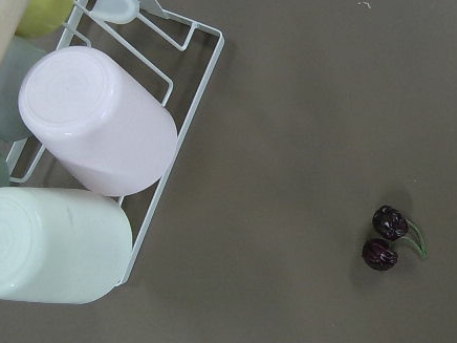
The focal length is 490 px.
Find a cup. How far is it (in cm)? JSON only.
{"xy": [91, 113], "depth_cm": 25.3}
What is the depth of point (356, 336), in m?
0.386
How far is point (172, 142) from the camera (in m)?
0.324
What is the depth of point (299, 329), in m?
0.388
